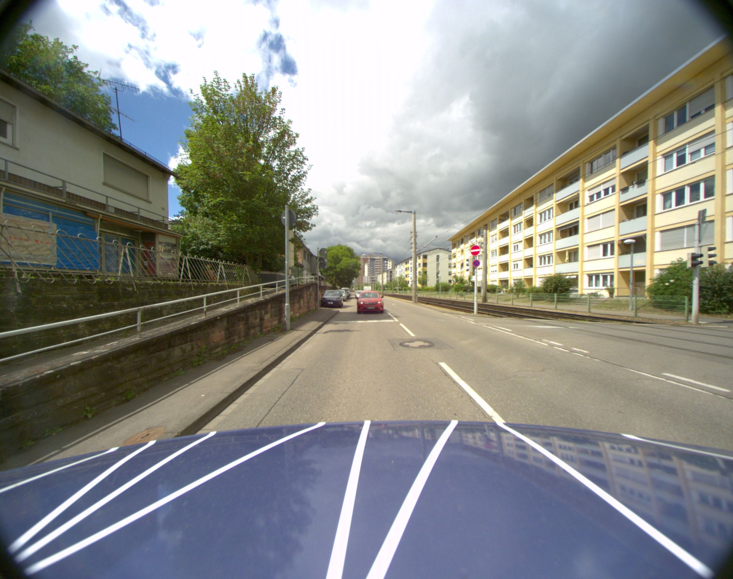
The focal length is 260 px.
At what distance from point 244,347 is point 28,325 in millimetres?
3565

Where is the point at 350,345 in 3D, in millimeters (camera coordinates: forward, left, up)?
(7765, 521, -1589)

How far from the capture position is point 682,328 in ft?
31.2

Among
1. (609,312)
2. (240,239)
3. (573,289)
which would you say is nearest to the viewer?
(240,239)

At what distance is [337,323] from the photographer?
1269 cm

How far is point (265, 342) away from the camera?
754cm

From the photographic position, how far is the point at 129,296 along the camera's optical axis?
6.12 metres

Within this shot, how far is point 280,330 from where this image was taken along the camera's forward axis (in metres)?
9.54

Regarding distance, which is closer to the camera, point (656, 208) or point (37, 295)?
point (37, 295)

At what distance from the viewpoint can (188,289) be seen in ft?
26.8

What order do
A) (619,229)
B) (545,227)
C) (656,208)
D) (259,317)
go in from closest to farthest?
1. (259,317)
2. (656,208)
3. (619,229)
4. (545,227)

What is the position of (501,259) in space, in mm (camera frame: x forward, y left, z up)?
(41022, -21345, 5211)

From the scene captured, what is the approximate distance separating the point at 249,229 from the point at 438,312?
11.8 metres

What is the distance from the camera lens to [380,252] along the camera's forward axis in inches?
2290

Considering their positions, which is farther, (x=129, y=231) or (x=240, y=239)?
(x=129, y=231)

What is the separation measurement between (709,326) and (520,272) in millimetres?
27492

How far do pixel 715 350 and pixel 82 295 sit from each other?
14.4 m

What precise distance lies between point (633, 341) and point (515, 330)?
310 centimetres

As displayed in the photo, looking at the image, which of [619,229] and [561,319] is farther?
[619,229]

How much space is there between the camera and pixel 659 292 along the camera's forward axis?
1391 centimetres

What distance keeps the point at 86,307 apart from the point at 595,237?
106 feet

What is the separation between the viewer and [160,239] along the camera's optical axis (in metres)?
13.8

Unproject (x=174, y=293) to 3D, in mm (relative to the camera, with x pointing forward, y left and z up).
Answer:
(7557, 5689, -29)
